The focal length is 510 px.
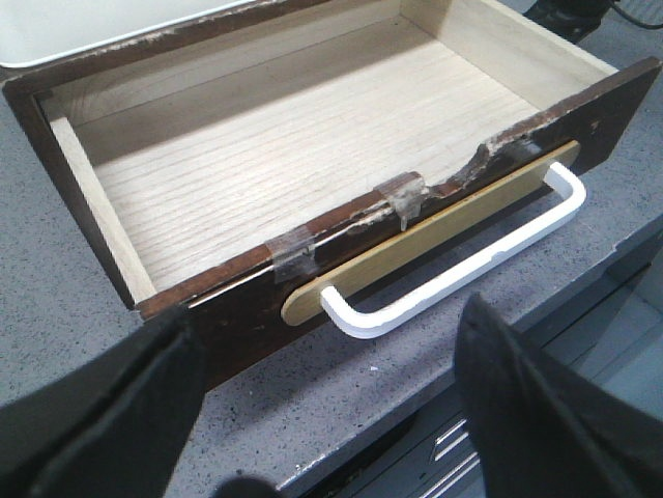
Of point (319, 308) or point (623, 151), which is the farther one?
point (623, 151)

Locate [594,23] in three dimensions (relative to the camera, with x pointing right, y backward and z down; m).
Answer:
(0.280, -0.548, -0.216)

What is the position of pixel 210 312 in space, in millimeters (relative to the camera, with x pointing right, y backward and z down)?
(-50, -211, 36)

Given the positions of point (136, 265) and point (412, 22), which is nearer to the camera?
point (136, 265)

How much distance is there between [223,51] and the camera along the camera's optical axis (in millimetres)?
404

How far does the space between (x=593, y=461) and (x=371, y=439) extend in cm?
31.8

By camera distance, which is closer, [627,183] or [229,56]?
[229,56]

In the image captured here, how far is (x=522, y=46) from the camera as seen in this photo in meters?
0.38

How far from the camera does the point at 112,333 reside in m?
0.40

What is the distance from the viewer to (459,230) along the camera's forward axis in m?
0.28

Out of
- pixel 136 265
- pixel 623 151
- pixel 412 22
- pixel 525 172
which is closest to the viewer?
pixel 136 265

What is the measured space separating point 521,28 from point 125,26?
10.67 inches

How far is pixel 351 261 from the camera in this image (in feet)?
0.79

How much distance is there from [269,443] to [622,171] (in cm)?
41.1

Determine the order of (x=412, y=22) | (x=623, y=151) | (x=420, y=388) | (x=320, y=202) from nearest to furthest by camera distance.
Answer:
1. (x=320, y=202)
2. (x=420, y=388)
3. (x=412, y=22)
4. (x=623, y=151)

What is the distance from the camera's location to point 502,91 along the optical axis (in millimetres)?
403

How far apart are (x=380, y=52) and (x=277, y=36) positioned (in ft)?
0.29

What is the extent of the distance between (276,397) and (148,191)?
16.8cm

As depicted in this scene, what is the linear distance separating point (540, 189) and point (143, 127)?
0.924 feet

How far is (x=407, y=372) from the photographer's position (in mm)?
371

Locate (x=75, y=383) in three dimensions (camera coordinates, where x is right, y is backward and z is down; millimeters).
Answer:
(-40, -79, 24)

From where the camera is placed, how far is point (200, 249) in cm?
31.2

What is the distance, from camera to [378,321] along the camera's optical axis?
231 mm
